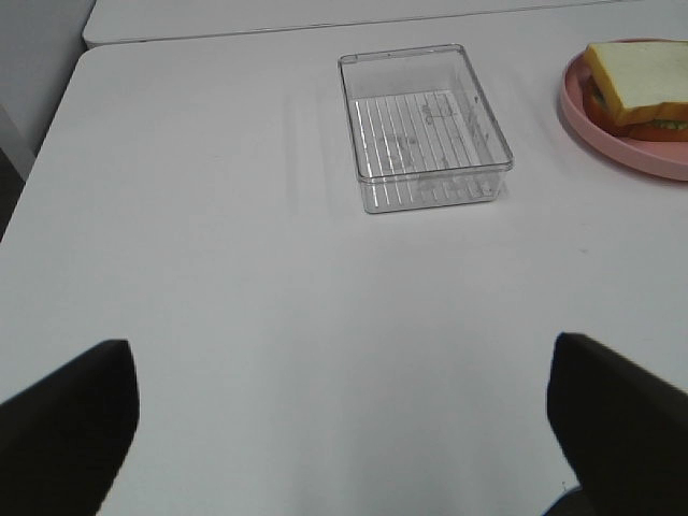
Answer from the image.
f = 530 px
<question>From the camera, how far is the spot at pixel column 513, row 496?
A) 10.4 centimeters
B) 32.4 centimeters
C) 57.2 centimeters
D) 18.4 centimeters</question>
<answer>B)</answer>
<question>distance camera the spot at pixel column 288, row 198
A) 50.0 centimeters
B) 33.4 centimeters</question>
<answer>A)</answer>
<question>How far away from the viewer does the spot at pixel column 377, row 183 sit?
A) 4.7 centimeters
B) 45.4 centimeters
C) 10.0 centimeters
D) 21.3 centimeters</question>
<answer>B)</answer>
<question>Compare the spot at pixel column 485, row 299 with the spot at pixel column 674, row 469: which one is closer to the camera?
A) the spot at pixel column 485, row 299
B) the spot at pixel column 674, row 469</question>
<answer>B)</answer>
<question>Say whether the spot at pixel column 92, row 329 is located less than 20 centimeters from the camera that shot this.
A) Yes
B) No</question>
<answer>B)</answer>
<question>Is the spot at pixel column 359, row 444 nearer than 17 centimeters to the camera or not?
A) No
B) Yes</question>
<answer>A)</answer>
